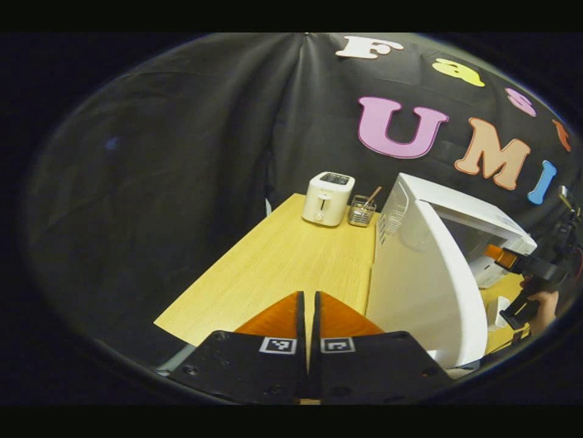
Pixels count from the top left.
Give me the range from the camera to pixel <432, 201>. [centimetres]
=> ~29.0 cm
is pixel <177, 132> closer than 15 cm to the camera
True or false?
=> false
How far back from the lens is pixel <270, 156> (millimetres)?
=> ~759 mm
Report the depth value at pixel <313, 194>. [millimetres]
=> ~560 mm
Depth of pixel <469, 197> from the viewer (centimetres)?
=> ~41.0 cm
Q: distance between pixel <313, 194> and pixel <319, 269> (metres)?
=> ~0.250 m
